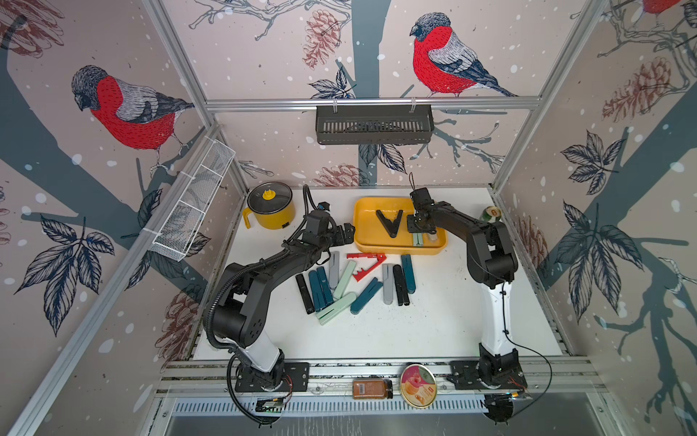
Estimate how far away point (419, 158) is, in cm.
116.5
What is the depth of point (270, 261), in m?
0.563
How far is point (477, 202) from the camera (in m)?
1.193
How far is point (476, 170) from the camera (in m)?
1.213
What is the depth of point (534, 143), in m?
1.017
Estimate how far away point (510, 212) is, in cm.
117.7
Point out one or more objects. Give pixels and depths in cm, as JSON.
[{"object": "dark teal right pruning pliers", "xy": [407, 266], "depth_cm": 95.1}, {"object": "black middle pruning pliers", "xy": [402, 295], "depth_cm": 88.7}, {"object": "black left pruning pliers", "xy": [302, 285], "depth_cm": 90.0}, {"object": "green white small bottle", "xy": [491, 213], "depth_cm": 99.3}, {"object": "red open pruning pliers", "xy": [362, 274], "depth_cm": 93.9}, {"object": "dark teal angled pruning pliers", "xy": [374, 285], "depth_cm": 91.0}]
